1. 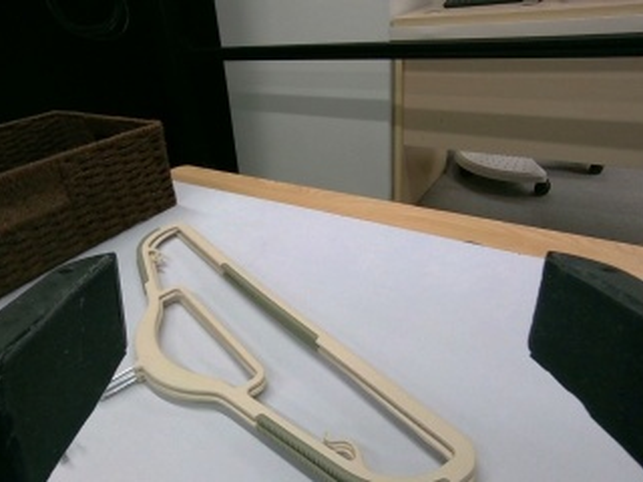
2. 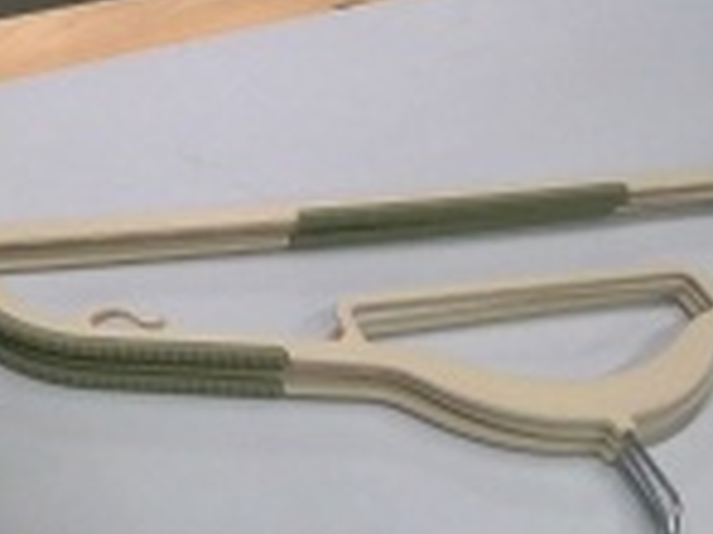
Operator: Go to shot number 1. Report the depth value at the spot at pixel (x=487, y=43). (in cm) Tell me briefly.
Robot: The z-distance from the camera to the spot at pixel (x=487, y=43) is 99.9 cm.
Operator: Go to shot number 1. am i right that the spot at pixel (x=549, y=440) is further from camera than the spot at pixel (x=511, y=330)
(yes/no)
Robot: no
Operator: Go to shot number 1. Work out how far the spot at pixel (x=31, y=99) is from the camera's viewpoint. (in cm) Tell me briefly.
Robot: From the lens, the spot at pixel (x=31, y=99) is about 105.3 cm away.
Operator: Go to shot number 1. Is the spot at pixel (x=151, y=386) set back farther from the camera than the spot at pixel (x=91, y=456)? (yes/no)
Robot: yes
